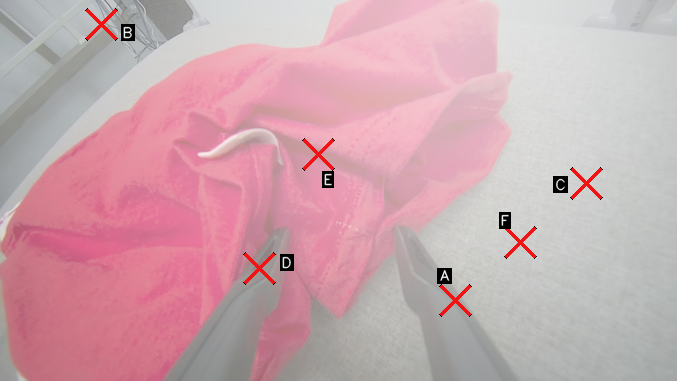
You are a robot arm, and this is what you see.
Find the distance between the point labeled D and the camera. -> 8.2 cm
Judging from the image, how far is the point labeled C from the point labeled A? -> 9.1 cm
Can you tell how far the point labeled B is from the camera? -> 128.0 cm
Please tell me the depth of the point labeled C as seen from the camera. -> 10.9 cm
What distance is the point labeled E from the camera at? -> 11.4 cm
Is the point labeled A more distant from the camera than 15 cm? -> no
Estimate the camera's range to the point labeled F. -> 10.1 cm
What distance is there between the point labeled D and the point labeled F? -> 9.9 cm
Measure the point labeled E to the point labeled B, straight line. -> 188.7 cm
